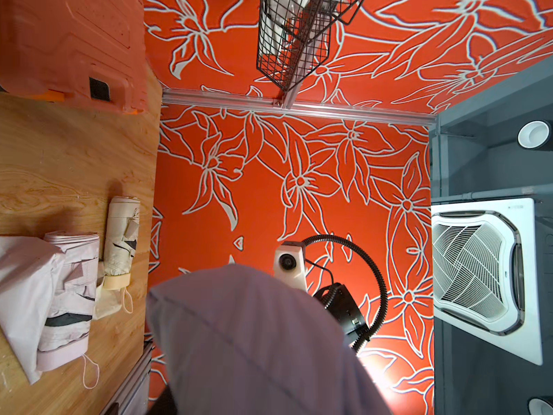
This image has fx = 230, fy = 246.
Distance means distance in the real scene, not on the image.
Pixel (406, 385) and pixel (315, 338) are 0.967 m apart.
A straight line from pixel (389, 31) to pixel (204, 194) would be 0.618 m long.
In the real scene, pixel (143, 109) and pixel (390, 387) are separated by 1.020 m, point to point.
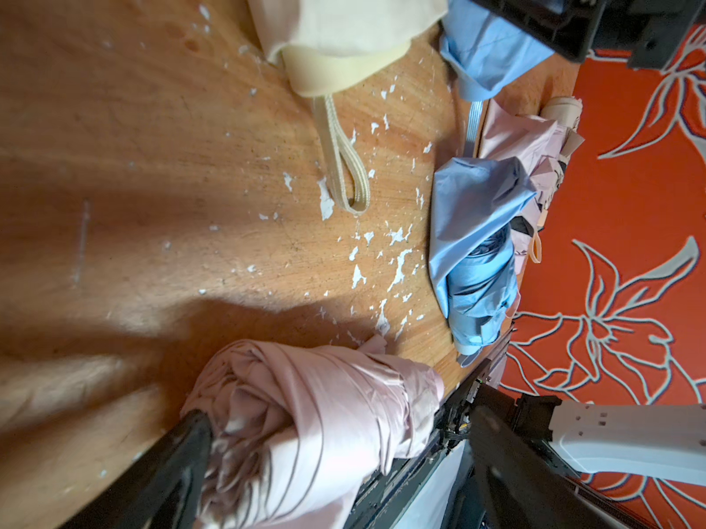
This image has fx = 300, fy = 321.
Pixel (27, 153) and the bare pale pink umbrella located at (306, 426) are 0.104 m apart.
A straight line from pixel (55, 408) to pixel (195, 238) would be 0.060 m long.
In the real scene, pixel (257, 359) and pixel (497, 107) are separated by 0.294 m, point to point.
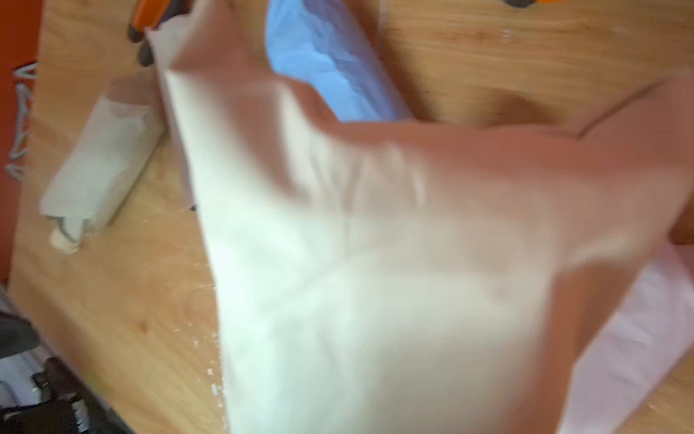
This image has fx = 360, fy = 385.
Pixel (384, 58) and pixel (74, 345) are 0.530 m apart.
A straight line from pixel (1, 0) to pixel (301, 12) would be 0.573 m long.
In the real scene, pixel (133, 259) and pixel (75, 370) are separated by 0.200 m, point to point.
